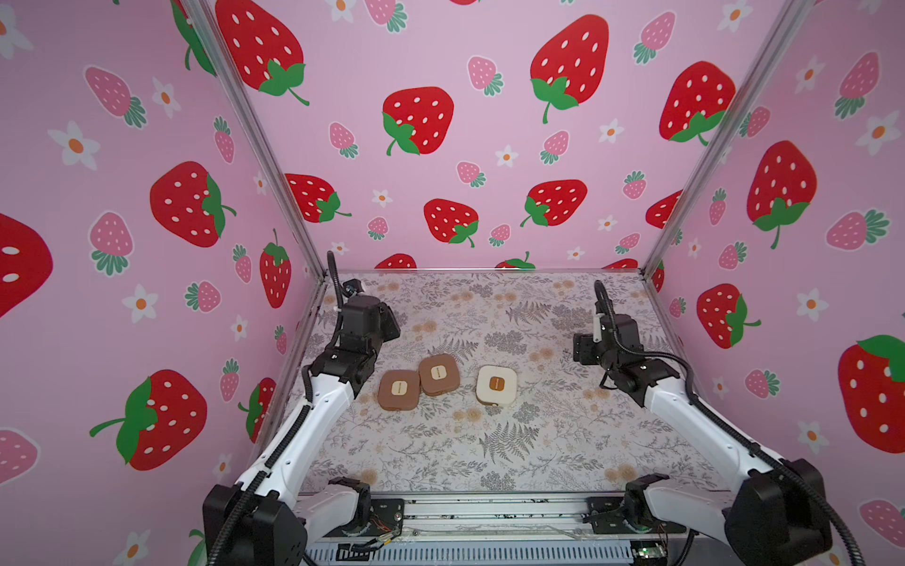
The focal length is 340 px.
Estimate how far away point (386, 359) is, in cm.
101.0
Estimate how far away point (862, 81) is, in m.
0.58
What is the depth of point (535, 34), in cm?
74.4
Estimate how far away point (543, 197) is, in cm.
104.9
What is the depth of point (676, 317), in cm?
112.0
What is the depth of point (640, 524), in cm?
67.6
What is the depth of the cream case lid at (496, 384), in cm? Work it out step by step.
Edge pixels: (476, 384), (516, 384)
Actual span ≈ 11.3 cm
Span in pixels = 516 − 476 = 40 px
Distance from the camera = focal length × actual span ÷ span in pixels = 340 × 11.3 ÷ 40 = 96.1 cm
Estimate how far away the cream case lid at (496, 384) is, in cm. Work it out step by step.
Edge pixels: (496, 365), (496, 404)
Actual span ≈ 10.5 cm
Span in pixels = 404 − 365 = 39 px
Distance from the camera = focal length × actual span ÷ span in pixels = 340 × 10.5 ÷ 39 = 91.5 cm
